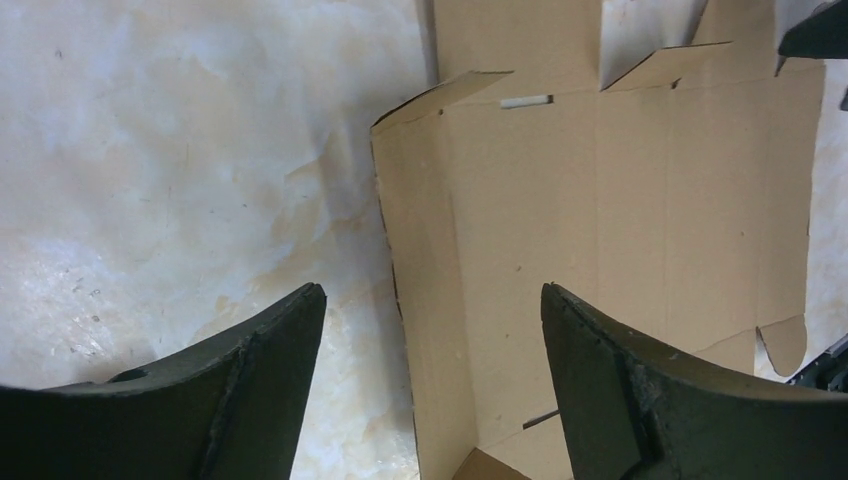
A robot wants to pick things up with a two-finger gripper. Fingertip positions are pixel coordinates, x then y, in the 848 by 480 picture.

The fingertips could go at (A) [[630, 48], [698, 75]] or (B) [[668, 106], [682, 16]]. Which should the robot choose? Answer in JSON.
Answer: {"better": "B", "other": "slips"}

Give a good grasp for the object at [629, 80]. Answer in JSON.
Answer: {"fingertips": [[671, 28], [672, 95]]}

